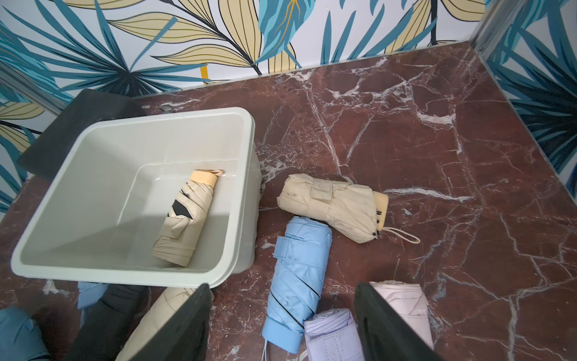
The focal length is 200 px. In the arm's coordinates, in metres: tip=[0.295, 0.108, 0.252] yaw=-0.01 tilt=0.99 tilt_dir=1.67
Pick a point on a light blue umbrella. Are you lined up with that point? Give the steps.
Light blue umbrella: pixel (301, 251)
Spot straight below the gripper: (310, 299)
Error right in the picture ≈ -0.010 m
Error up in the picture ≈ 0.057 m
Picture right, in the arm's axes = (cos(yaw), sin(yaw)) = (cos(-0.01), sin(-0.01)) = (1.000, -0.010)
Picture up, in the arm's axes = (-sin(yaw), cos(yaw)) = (0.010, 1.000)
Move = error right * picture right + error up * picture up = -0.010 * (1.000, -0.010) + 0.057 * (0.010, 1.000) = (-0.009, 0.057) m
Target = tip + move = (0.295, 0.108) + (-0.009, 0.057) = (0.286, 0.165) m
Distance to move = sqrt((-0.009)^2 + 0.057^2) = 0.058 m
Lined up (within 0.02 m)? 0.058 >= 0.02, so no
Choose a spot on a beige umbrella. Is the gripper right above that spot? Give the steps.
Beige umbrella: pixel (345, 205)
Spot straight below the gripper: (310, 299)
Error right in the picture ≈ 0.058 m
Error up in the picture ≈ 0.112 m
Picture right, in the arm's axes = (cos(yaw), sin(yaw)) = (cos(-0.01), sin(-0.01)) = (1.000, -0.010)
Picture up, in the arm's axes = (-sin(yaw), cos(yaw)) = (0.010, 1.000)
Move = error right * picture right + error up * picture up = 0.058 * (1.000, -0.010) + 0.112 * (0.010, 1.000) = (0.059, 0.111) m
Target = tip + move = (0.295, 0.108) + (0.059, 0.111) = (0.354, 0.219) m
Distance to move = sqrt(0.059^2 + 0.111^2) = 0.126 m
Lined up (within 0.02 m)? 0.126 >= 0.02, so no
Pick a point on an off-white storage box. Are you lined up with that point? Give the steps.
Off-white storage box: pixel (89, 237)
Spot straight below the gripper: (310, 299)
Error right in the picture ≈ -0.344 m
Error up in the picture ≈ 0.079 m
Picture right, in the arm's axes = (cos(yaw), sin(yaw)) = (cos(-0.01), sin(-0.01)) = (1.000, -0.010)
Picture up, in the arm's axes = (-sin(yaw), cos(yaw)) = (0.010, 1.000)
Move = error right * picture right + error up * picture up = -0.344 * (1.000, -0.010) + 0.079 * (0.010, 1.000) = (-0.343, 0.082) m
Target = tip + move = (0.295, 0.108) + (-0.343, 0.082) = (-0.048, 0.190) m
Distance to move = sqrt((-0.343)^2 + 0.082^2) = 0.353 m
Lined up (within 0.02 m)? 0.353 >= 0.02, so no
